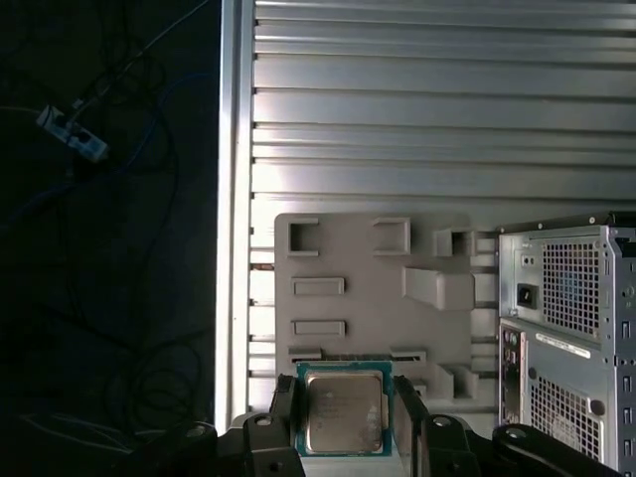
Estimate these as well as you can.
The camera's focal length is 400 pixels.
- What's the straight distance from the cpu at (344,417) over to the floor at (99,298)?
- It comes to 1.334 metres.
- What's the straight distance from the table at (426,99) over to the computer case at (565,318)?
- It comes to 0.272 metres.
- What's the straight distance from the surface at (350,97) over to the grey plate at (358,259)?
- It comes to 0.186 metres.
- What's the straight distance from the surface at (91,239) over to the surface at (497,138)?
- It comes to 1.252 metres.
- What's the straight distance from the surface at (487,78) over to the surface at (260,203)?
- It comes to 0.299 metres.
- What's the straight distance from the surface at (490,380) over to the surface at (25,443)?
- It comes to 1.499 metres.
